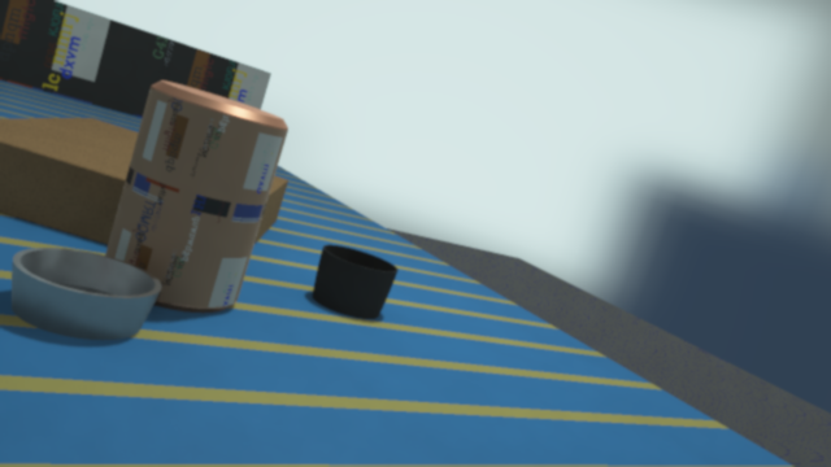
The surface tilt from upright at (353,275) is 3°.
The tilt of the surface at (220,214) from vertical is 0°.
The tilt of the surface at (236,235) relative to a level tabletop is 90°.
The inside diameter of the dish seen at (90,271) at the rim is 0.06 meters.
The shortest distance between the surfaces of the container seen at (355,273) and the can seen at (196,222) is 0.06 meters.
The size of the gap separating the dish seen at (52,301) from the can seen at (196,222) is 0.01 meters.
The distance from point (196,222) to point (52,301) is 0.08 meters.
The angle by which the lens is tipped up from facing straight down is 82°.
